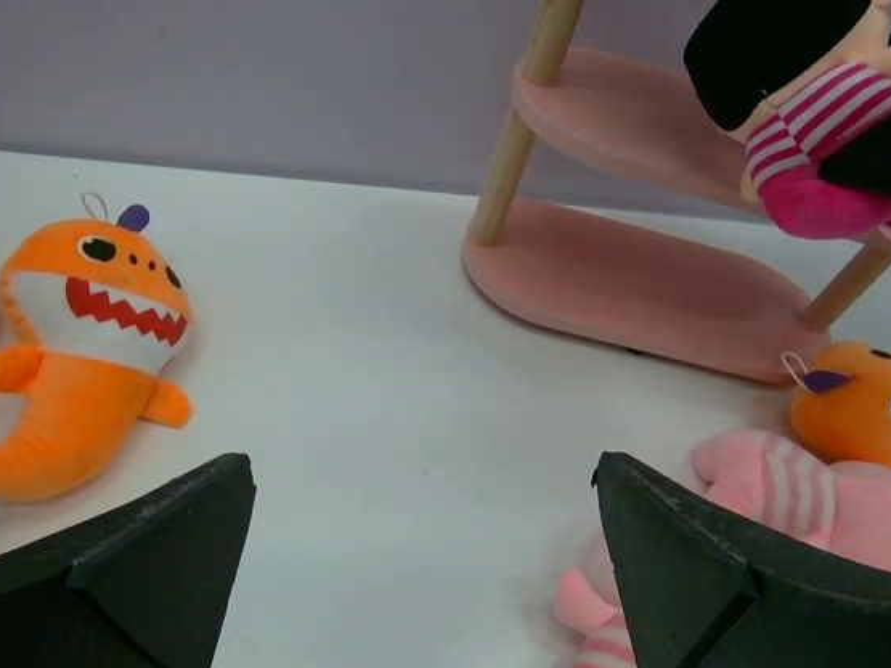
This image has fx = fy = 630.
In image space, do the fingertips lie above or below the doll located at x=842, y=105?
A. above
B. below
B

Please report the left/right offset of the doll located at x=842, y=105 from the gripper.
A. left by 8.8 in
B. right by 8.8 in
B

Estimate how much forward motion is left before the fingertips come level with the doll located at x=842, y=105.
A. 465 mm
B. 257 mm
B

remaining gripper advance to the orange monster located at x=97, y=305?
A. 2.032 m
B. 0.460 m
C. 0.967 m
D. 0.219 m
D

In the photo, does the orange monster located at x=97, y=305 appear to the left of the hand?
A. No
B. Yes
B

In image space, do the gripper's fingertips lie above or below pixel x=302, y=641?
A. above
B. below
A

